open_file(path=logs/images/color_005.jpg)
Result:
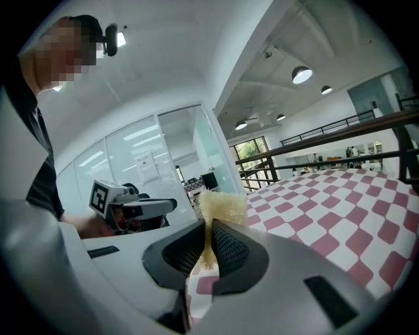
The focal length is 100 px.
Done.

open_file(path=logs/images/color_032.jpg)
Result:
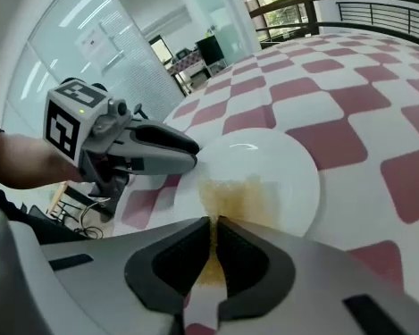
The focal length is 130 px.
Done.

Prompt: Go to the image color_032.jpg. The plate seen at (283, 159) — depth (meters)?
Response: roughly 0.13 m

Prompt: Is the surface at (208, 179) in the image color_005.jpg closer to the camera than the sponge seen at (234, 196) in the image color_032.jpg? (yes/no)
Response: no

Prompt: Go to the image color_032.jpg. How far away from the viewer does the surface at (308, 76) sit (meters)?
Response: roughly 0.18 m

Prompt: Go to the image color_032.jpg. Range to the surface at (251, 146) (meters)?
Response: roughly 0.16 m

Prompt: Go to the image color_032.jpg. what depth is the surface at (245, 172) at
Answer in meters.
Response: roughly 0.15 m

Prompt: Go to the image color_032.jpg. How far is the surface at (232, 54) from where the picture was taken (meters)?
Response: roughly 1.42 m

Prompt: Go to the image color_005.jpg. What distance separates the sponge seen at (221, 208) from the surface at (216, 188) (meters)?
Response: roughly 2.77 m

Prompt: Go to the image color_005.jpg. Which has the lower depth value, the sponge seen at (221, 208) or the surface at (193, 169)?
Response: the sponge seen at (221, 208)

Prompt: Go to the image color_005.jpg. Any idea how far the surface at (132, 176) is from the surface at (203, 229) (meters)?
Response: roughly 1.75 m

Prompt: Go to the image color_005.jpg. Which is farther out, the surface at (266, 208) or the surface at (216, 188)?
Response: the surface at (216, 188)

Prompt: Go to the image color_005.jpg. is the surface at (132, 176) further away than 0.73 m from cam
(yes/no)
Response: yes

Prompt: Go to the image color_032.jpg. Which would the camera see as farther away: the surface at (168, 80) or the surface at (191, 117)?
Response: the surface at (168, 80)

